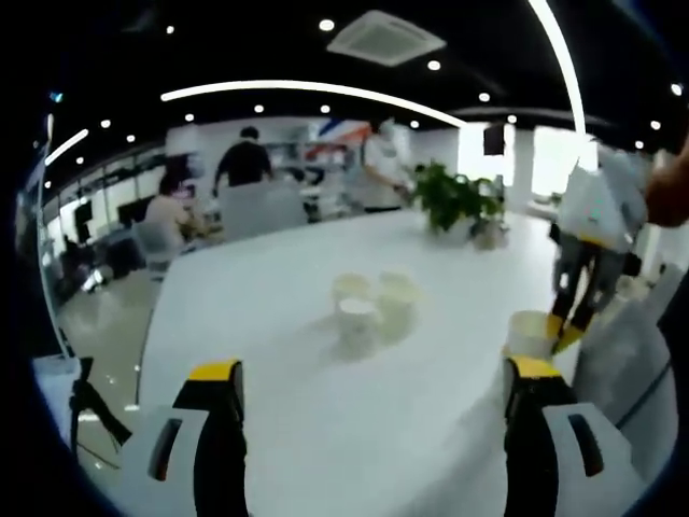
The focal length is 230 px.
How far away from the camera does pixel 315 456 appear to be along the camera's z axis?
19.0 centimetres

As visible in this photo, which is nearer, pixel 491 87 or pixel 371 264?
pixel 371 264

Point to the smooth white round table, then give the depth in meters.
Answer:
(280, 355), 0.344 meters

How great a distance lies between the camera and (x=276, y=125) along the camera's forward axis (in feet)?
13.443

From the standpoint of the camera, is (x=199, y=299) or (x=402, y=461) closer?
(x=402, y=461)

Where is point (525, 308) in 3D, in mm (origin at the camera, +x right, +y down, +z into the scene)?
(379, 104, 445)

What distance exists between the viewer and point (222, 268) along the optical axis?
67.0 centimetres

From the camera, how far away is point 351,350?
1.186 ft

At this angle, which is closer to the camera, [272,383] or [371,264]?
[272,383]

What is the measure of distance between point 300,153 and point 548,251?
5131 mm

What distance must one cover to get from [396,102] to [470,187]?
418.8cm

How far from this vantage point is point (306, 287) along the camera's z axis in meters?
0.563

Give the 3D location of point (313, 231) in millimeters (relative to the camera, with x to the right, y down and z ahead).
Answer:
(-251, -161, 1064)

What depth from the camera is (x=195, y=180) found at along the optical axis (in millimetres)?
2148

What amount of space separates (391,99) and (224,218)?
13.689 ft

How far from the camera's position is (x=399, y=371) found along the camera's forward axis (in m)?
0.321

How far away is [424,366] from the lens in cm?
32.5

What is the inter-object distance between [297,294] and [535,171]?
560.6cm
